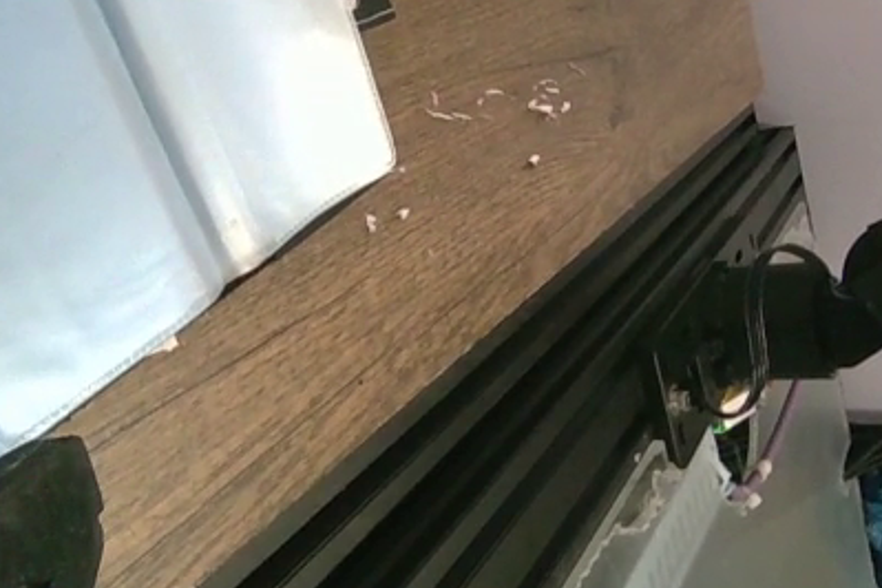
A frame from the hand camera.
What's the forward offset of the black rail at 507,361 from the fingertips along the tool axis (inches)? Use a full sentence. The fingertips would draw even with the black rail at 507,361 after a forward move of 7.3 inches.
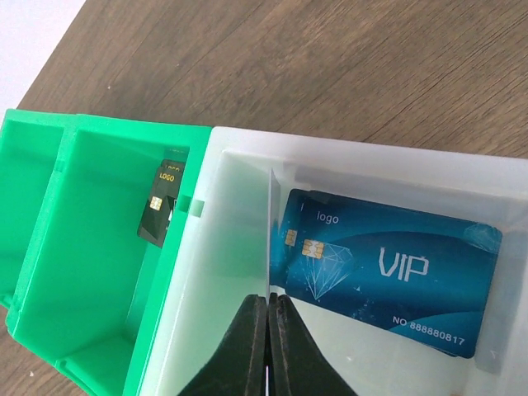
What's the forward offset of the black card at 161,202 from the fingertips along the tool axis (inches)? Use a full sentence. The fingertips would draw even with the black card at 161,202 after a forward move of 5.2 inches.
